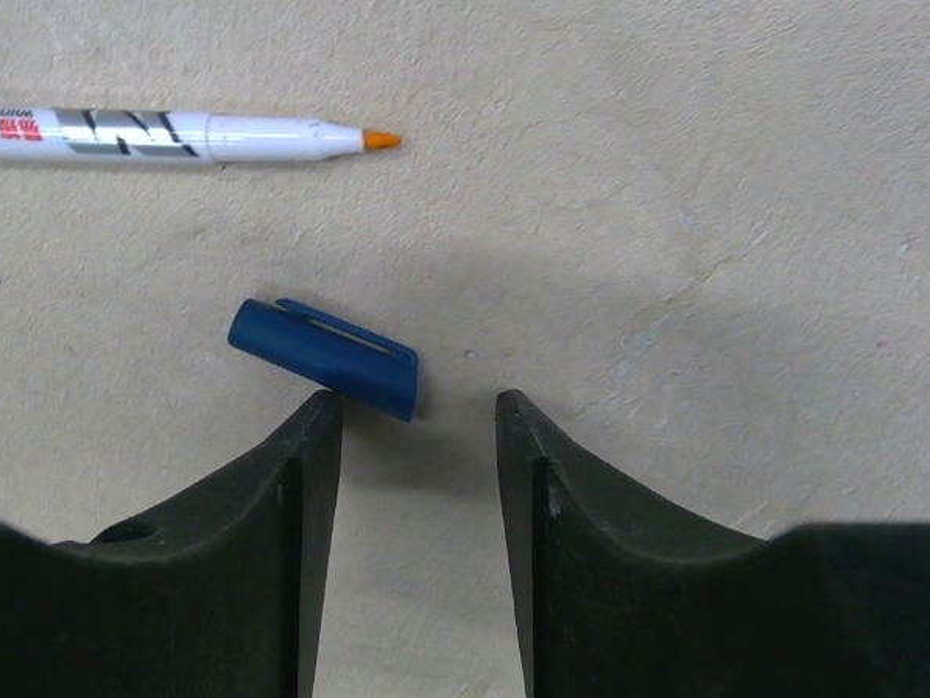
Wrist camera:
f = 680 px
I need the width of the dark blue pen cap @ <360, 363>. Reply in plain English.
Edge to edge, the dark blue pen cap @ <360, 363> spans 1.4 centimetres.
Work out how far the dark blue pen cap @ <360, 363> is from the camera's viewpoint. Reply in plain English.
As far as I can tell, the dark blue pen cap @ <360, 363> is 14.2 centimetres from the camera.
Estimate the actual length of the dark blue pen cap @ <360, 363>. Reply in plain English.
Measured along its longest side, the dark blue pen cap @ <360, 363> is about 4.1 centimetres.
